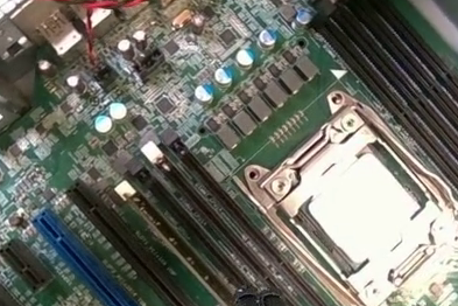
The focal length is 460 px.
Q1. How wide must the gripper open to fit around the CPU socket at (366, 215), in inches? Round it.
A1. 4 in

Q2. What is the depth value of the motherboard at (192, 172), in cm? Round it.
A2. 22 cm

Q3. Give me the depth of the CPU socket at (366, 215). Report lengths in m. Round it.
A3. 0.22 m

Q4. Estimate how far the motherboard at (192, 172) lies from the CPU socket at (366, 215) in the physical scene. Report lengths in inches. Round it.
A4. 3 in

